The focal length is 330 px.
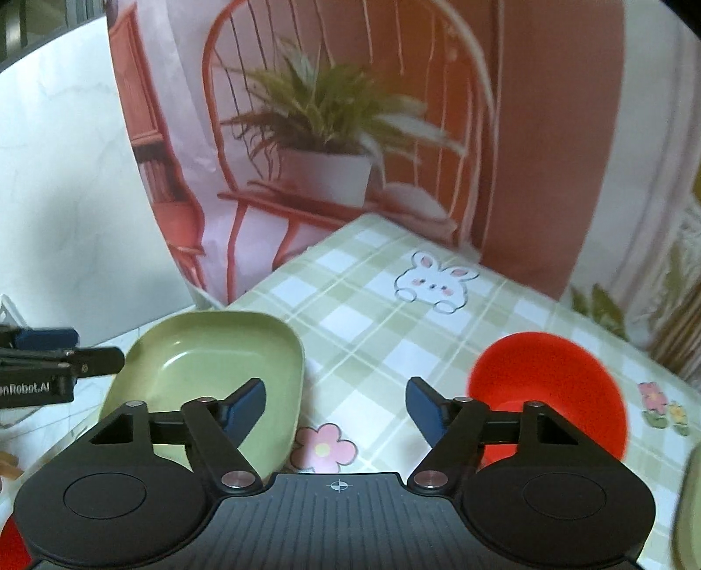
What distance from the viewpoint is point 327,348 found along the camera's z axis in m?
0.26

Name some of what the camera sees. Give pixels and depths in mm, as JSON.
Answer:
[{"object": "green checked tablecloth", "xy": [385, 315], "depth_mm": 287}, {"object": "red bowl", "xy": [547, 386], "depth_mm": 197}]

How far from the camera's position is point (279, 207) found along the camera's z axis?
531 millimetres

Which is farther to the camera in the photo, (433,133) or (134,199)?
(134,199)

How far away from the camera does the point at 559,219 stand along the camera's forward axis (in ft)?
0.89

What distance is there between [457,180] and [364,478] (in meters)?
0.34

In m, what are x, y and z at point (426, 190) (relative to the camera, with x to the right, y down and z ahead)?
(0.106, -0.137, 0.361)

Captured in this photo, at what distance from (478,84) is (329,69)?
16.5 centimetres

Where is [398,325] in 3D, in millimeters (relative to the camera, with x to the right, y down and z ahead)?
(53, 17, 276)

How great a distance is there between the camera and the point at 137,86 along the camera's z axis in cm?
44.3

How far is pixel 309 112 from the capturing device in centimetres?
35.6

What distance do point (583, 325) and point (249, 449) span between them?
328 mm

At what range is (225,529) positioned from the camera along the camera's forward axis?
0.140 ft

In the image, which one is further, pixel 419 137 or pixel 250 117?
pixel 250 117

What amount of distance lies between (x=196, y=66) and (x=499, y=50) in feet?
1.37

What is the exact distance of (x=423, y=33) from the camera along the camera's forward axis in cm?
21.5

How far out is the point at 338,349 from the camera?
0.26 m

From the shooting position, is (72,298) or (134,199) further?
(72,298)
